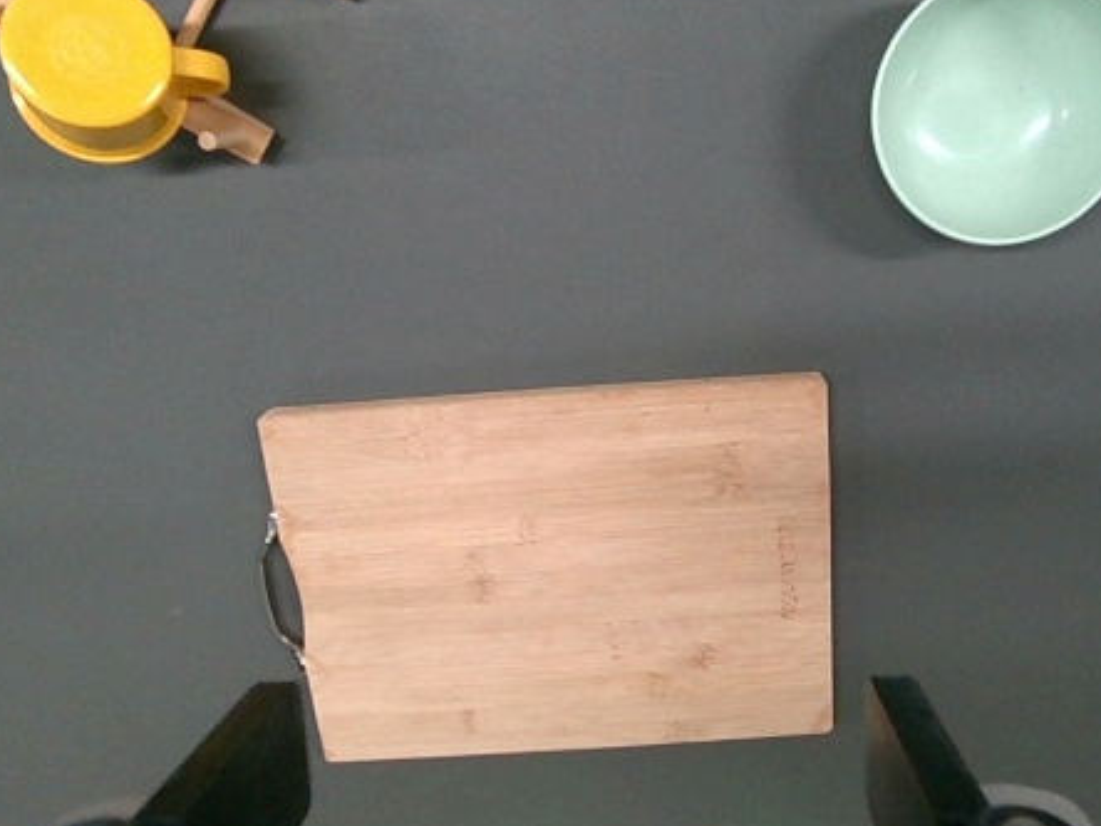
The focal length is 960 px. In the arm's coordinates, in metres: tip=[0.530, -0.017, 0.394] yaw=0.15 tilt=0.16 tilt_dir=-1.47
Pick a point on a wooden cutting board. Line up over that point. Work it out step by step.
Wooden cutting board: pixel (561, 566)
Spot straight below the gripper: (637, 311)
Offset right in the picture ≈ -0.048 m
Offset up in the picture ≈ -0.153 m
Picture right, in the arm's axes = (cos(yaw), sin(yaw)) = (cos(0.15), sin(0.15)) = (0.989, 0.149)
Picture up, in the arm's axes = (-sin(yaw), cos(yaw)) = (-0.149, 0.989)
Move = offset right × picture right + offset up × picture up = -0.048 × (0.989, 0.149) + (-0.153) × (-0.149, 0.989) = (-0.025, -0.158) m
Goal = tip + move = (0.530, -0.017) + (-0.025, -0.158) = (0.505, -0.175) m
Distance to move = √((-0.025)² + (-0.158)²) = 0.160 m
Lined up before moving (within 0.02 m)? 0.160 ≥ 0.02, so no
